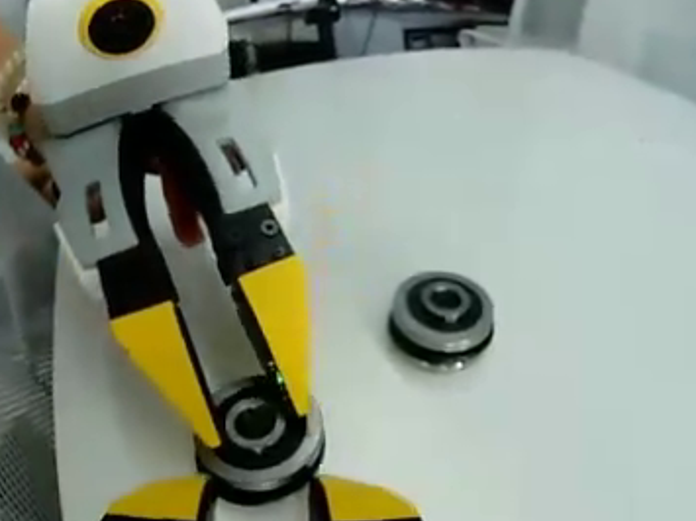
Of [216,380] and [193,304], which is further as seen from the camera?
[193,304]

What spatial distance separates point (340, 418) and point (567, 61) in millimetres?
986

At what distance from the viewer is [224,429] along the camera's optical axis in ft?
0.38

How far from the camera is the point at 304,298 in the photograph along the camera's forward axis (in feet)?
0.41

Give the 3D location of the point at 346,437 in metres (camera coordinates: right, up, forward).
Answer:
(0.001, -0.062, 0.136)

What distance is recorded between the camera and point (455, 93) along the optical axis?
0.48 meters

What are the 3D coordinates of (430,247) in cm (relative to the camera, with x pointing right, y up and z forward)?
(4.5, 0.7, 22.3)

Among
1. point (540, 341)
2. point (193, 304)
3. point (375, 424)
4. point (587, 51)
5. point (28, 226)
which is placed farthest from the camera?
point (587, 51)

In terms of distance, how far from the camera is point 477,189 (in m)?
0.28

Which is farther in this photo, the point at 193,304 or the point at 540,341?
the point at 193,304

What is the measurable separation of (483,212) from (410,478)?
0.580 feet

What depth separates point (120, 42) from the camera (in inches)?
4.24

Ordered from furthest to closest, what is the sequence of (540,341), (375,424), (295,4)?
(295,4) > (540,341) > (375,424)

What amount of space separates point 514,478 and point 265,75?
63.7 cm

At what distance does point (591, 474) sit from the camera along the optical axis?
0.12 m

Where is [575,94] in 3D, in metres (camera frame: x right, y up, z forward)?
(0.357, 0.245, 0.525)

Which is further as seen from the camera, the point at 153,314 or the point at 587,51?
the point at 587,51

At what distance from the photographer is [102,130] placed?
132mm

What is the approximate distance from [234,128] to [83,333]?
12.7 cm

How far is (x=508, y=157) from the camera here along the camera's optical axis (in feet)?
1.06

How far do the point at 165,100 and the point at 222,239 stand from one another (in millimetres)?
66

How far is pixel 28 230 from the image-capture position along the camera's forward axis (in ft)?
0.77

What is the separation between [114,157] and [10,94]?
0.11 metres
